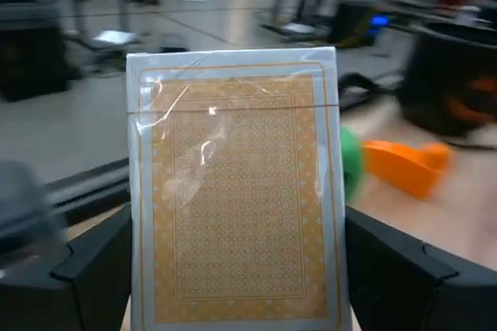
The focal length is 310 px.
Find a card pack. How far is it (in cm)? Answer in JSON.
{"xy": [234, 180], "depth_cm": 9.2}
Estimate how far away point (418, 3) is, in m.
4.104
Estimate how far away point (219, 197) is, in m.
0.092
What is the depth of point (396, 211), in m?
0.315
